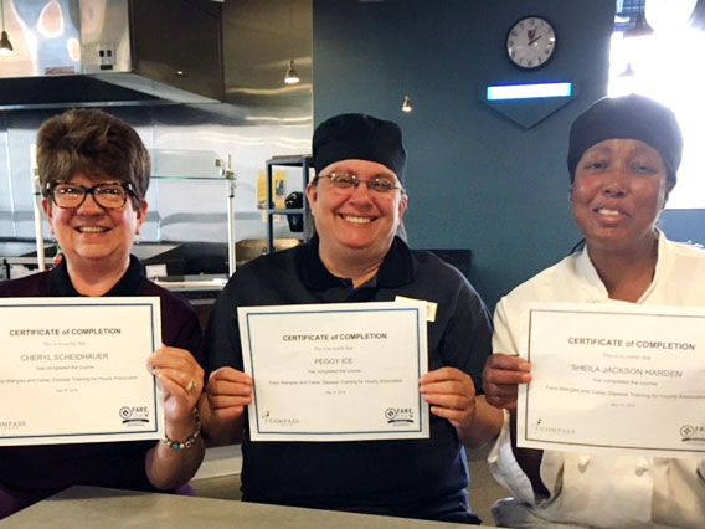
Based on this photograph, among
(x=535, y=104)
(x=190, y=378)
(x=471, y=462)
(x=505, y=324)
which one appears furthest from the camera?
(x=535, y=104)

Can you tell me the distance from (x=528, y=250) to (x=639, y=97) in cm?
375

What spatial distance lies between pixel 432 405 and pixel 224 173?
218 centimetres

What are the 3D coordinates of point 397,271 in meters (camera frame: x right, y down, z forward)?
(0.12, 0.02, 1.54)

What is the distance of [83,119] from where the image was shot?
4.48 ft

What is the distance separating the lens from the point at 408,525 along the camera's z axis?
1.00m

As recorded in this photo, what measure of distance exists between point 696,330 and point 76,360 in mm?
1223

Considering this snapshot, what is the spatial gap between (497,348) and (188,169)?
2.84 m

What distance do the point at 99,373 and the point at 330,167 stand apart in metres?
0.77

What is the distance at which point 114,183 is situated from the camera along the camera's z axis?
1.34m

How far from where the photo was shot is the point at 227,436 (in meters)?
1.39

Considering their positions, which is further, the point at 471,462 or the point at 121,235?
the point at 471,462

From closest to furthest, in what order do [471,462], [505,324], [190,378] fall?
[190,378] < [505,324] < [471,462]

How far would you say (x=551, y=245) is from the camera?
196 inches

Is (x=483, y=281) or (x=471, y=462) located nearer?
(x=471, y=462)

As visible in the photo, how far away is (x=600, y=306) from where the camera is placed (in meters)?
1.13

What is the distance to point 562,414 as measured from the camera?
1.18 m

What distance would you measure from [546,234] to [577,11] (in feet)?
6.03

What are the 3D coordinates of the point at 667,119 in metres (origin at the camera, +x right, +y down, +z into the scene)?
(0.74, -0.34, 1.36)

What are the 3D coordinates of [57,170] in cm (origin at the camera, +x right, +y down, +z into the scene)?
(-69, -22, 131)

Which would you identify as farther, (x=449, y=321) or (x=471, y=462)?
(x=471, y=462)

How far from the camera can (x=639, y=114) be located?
4.42ft

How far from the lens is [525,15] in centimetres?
479
